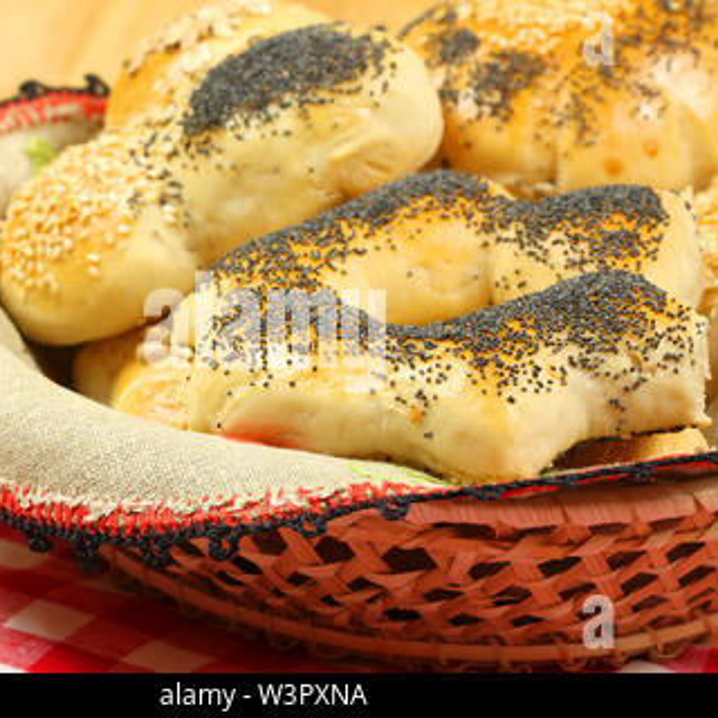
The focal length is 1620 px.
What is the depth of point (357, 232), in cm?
37.2
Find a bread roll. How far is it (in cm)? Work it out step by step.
Position in the image: (465, 247)
Endpoints: (214, 265), (694, 229)
Apparent size = sqrt((694 - 214)^2 + (265 - 229)^2) = 481 px
Real size ≈ 11.0 cm
Depth = focal length * real size / apparent size = 1620 * 11.0 / 481 = 37.0 cm
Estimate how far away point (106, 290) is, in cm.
38.9
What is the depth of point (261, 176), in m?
0.39
